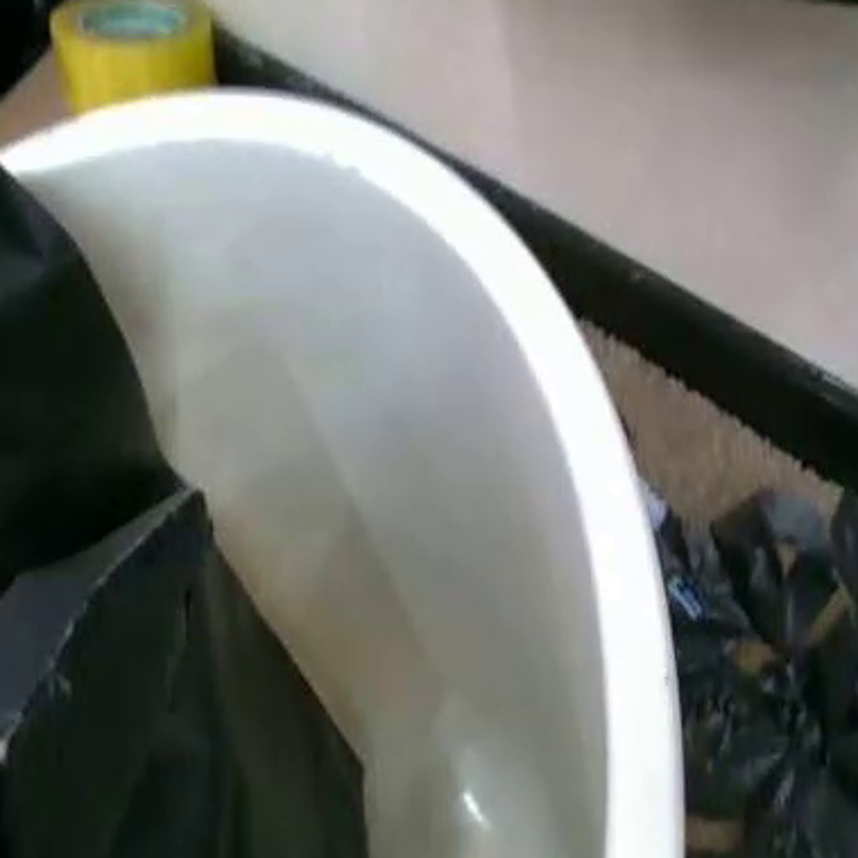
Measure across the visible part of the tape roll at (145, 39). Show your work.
Actual size ≈ 11.7 cm
Endpoints: (58, 58), (211, 25)
Size in the image = √((211 - 58)² + (58 - 25)²) = 157 px
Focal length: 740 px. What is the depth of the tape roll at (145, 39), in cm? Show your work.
Depth = focal length · actual size / size in the image = 740 · 11.7 / 157 = 55.1 cm
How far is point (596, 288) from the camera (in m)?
0.458
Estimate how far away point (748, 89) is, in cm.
30.9
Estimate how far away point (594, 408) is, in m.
0.128
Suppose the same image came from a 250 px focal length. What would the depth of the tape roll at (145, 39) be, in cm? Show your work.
Depth = focal length · actual size / size in the image = 250 · 11.7 / 157 = 18.6 cm
